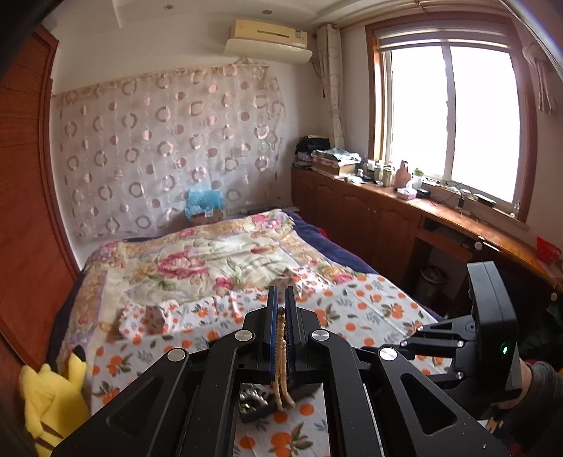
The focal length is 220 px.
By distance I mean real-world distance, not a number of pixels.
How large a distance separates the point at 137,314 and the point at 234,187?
5.421 ft

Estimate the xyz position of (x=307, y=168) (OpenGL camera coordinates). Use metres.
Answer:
(0.266, 0.720, -2.122)

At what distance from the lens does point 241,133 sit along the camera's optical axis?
1873 mm

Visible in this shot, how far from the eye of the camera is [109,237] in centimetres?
161.0

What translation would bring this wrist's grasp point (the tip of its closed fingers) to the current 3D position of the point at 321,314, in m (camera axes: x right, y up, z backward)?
(0.080, -0.114, -0.275)

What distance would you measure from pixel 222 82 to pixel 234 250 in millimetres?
1585

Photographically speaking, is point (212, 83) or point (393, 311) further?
point (212, 83)

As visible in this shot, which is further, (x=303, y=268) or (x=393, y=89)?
(x=393, y=89)

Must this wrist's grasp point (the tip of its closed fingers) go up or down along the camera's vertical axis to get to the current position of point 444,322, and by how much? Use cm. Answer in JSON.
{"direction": "down", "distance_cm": 5.7}

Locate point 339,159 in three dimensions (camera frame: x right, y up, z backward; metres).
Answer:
(0.480, 0.664, -1.659)

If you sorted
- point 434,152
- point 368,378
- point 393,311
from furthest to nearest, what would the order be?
point 434,152
point 393,311
point 368,378

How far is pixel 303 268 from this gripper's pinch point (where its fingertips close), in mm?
905

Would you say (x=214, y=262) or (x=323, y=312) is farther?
(x=214, y=262)

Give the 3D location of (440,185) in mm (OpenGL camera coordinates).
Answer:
(1200, 410, -1273)

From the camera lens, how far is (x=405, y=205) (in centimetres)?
122.2

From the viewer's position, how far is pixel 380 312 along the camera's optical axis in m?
0.40

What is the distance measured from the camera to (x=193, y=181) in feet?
6.19

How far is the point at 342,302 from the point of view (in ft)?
1.42

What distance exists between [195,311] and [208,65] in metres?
2.02

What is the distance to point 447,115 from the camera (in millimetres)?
1099

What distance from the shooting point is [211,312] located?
2.441 ft

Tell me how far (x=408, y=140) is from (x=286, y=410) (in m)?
2.07

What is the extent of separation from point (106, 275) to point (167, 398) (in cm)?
120.0

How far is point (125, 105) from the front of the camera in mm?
1230

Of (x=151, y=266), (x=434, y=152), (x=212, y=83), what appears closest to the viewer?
(x=151, y=266)

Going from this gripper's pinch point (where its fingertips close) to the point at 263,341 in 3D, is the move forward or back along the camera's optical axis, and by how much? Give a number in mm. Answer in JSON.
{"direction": "back", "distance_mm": 55}

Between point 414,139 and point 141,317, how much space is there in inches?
86.96
